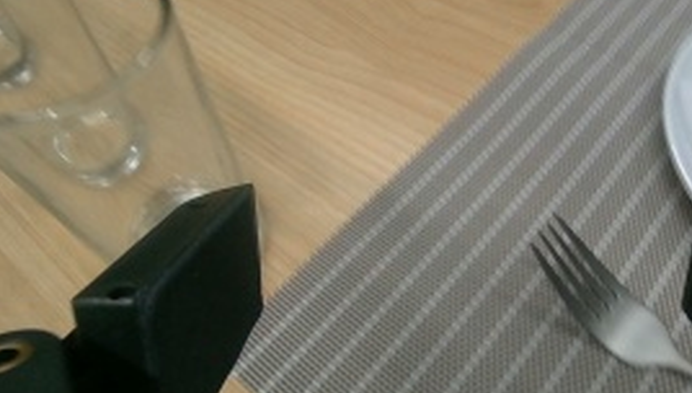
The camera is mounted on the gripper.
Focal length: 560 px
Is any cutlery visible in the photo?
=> Yes, there is cutlery in view.
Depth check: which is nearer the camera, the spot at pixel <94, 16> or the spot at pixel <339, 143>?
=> The spot at pixel <94, 16>, I think.
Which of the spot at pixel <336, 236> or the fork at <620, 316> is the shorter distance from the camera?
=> The fork at <620, 316> sits closer.
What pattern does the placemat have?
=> It has thin, pale stripes on a grey woven background.
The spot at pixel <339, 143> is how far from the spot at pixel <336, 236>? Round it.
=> 5 centimetres
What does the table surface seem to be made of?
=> Light-coloured wood
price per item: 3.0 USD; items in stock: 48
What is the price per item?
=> 3.0 USD
